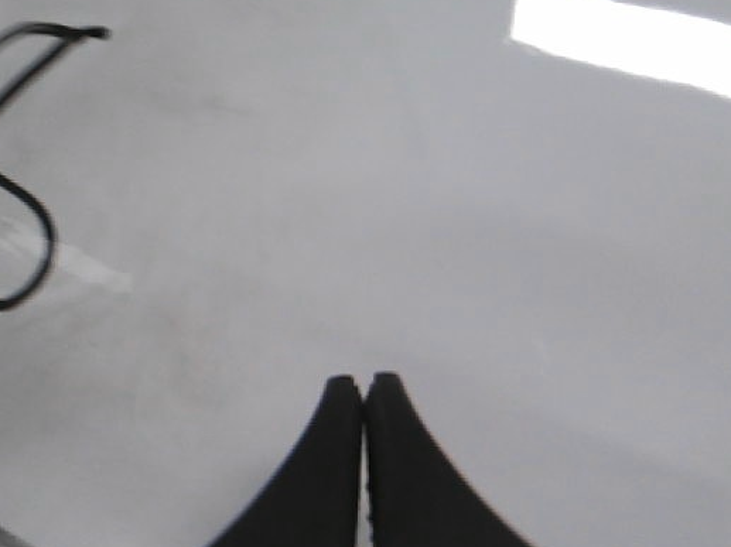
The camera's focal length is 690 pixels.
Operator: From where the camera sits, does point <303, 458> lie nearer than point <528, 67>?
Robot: yes
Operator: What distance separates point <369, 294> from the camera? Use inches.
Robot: about 7 inches
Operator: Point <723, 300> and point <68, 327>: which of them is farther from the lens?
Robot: point <68, 327>
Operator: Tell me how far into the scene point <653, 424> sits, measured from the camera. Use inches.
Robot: about 7 inches
